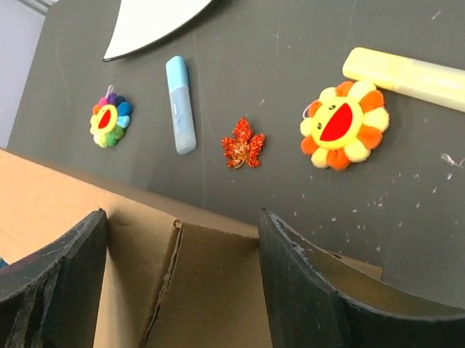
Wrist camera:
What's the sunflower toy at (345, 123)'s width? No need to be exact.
Around 7 centimeters.
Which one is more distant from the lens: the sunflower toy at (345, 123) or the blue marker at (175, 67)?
The blue marker.
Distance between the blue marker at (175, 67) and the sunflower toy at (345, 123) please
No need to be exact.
Around 22 centimeters.
